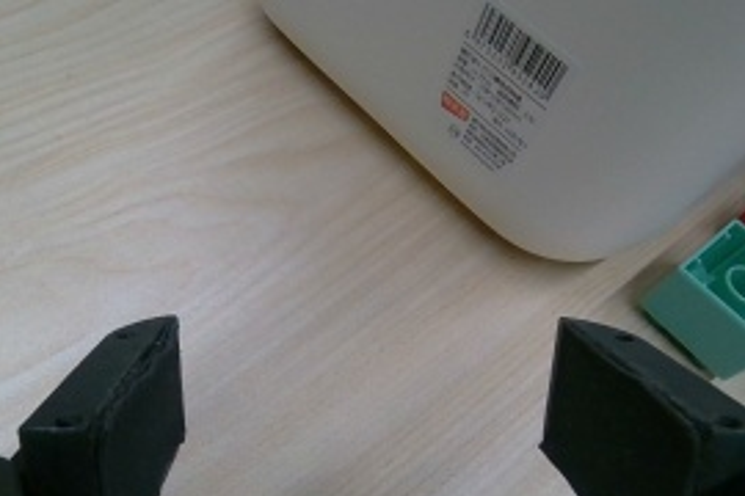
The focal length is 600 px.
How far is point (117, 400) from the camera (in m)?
0.07
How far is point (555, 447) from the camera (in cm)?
9.9
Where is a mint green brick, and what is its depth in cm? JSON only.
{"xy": [738, 298], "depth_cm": 16.0}
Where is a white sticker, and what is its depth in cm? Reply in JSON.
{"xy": [509, 75], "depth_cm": 13.8}
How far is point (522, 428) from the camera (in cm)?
15.6
